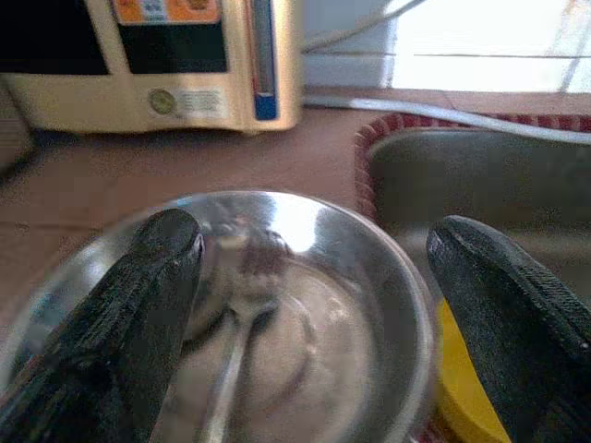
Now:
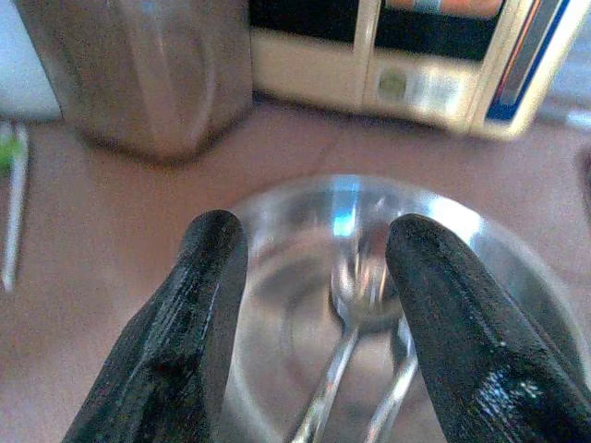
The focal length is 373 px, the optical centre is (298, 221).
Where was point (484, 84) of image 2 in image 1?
[239, 83]
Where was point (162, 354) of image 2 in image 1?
on the gripper
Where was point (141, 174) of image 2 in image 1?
out of view
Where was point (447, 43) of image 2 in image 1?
[191, 53]
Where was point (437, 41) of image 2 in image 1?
[181, 52]
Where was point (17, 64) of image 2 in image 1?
out of view
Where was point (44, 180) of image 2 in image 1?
out of view
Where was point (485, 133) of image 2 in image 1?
[261, 127]
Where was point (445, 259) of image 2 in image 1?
on the gripper
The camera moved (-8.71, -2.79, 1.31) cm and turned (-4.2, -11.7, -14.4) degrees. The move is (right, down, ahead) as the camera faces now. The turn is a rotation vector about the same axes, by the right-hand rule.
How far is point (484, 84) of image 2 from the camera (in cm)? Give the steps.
In image 1: (239, 83)
Lens distortion: small
Corrected for the turn = (239, 83) rotated by (4.2, 11.7, 14.4) degrees = (355, 50)
Shift in x = 355 − 484 = -129 px
Pixels from centre = 355 − 298 = 57 px
Depth = (focal length × move right − pixels from centre × move ahead) / shift = (373 × (-8.71) − 57 × 1.31) / (-129) = (-3248.83 − 74.67) / (-129) = -3323.5 / (-129) = 25.8 cm
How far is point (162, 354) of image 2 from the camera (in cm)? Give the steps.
In image 1: it moves with the camera, so can't triangulate
Depth by eye ≈ 5.8 cm
